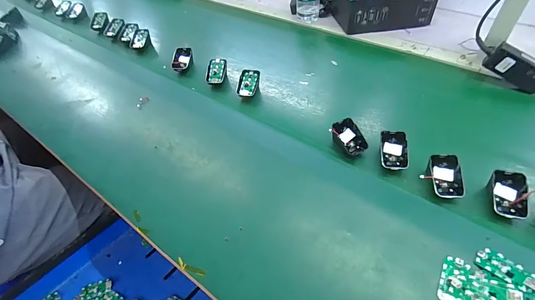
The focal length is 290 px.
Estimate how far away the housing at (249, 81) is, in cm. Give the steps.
Opposite edges: (248, 69), (248, 97)
Actual size ≈ 6.3 cm
Apparent size = 97 − 69 = 28 px
Depth = focal length × actual size ÷ apparent size = 290 × 6.3 ÷ 28 = 65.2 cm
